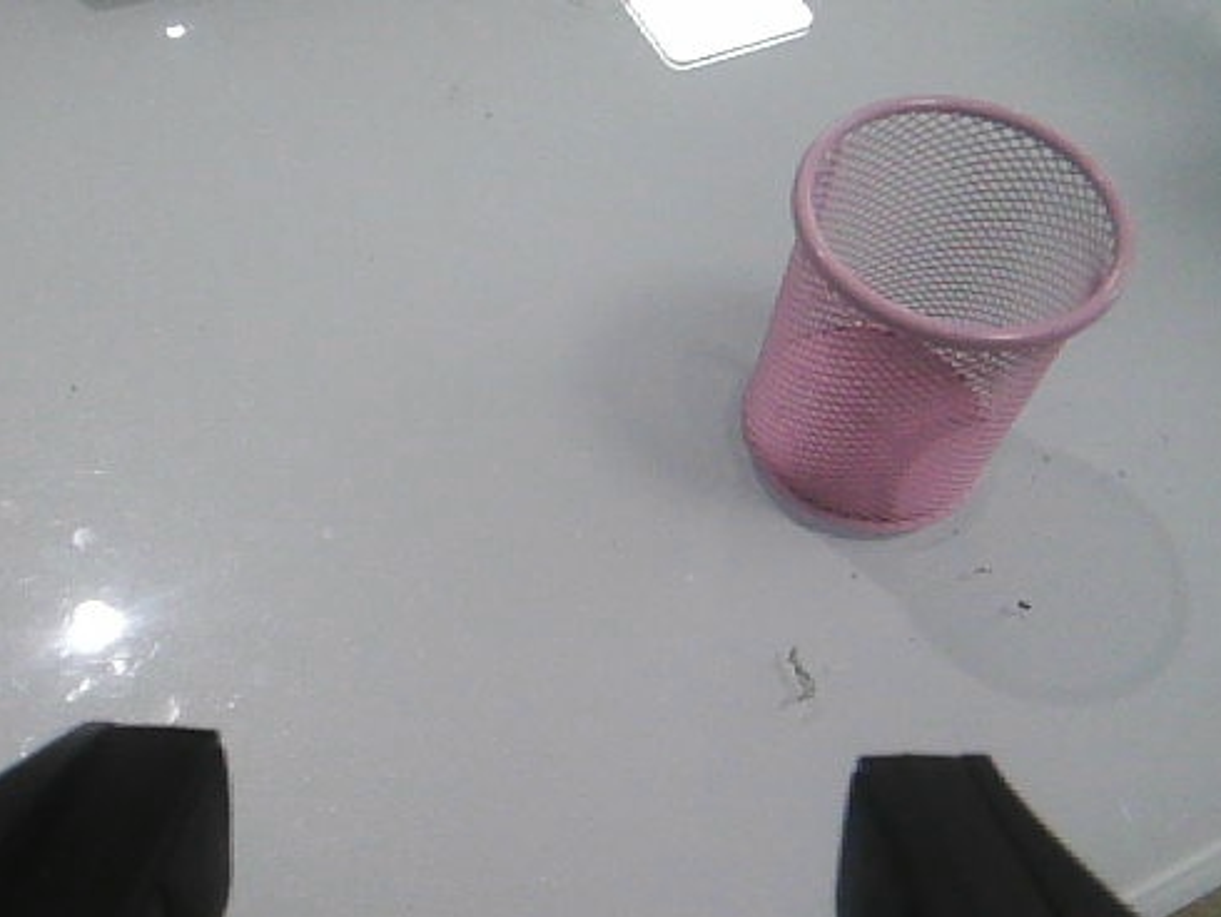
1. Hit the pink holder at <960, 235> from its left side, as seen in the image: would it move toward the picture's middle?
(a) no
(b) yes
a
2. Going by the picture, should the pink holder at <960, 235> be shifted left or right to make it more off-centre?
(a) right
(b) left
a
